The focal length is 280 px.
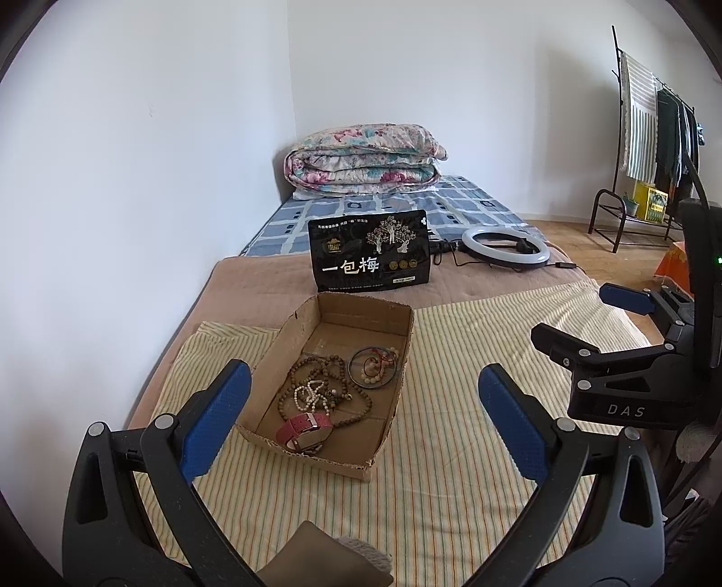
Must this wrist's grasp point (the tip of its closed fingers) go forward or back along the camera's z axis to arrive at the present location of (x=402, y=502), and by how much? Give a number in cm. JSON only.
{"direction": "forward", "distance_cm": 9.5}

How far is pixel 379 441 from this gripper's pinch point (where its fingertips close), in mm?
216

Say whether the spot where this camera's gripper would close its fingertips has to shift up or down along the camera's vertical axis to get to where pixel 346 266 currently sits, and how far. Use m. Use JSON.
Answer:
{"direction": "up", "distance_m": 0.072}

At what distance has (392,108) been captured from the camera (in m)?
1.416

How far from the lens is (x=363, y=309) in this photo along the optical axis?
443mm

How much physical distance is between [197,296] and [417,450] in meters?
0.569

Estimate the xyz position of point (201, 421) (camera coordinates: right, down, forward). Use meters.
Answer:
(-0.051, 0.043, 0.070)

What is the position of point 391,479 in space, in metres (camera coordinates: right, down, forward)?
(0.033, 0.213, 0.251)

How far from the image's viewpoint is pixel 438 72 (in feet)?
4.171

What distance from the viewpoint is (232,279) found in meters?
0.616

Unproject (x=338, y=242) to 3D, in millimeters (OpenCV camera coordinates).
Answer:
(-46, -82, 530)

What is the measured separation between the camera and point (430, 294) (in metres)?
0.542

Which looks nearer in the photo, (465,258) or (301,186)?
(465,258)

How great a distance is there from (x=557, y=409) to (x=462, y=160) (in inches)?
65.54

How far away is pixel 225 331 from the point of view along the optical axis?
0.461 meters

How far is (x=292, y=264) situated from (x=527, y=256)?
0.569 meters

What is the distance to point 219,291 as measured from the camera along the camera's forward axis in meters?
0.582

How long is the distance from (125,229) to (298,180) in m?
0.901

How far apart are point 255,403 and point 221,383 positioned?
25.6 centimetres

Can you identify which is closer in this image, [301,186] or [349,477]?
[349,477]

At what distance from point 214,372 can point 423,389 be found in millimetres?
315

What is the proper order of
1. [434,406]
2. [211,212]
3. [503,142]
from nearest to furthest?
[434,406] → [211,212] → [503,142]

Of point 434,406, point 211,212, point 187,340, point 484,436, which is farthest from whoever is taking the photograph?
point 211,212

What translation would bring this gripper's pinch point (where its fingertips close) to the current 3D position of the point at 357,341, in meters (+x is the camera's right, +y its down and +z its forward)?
(-0.007, 0.054, 0.302)

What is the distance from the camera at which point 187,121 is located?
0.479 meters

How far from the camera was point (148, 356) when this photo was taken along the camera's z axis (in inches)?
15.33
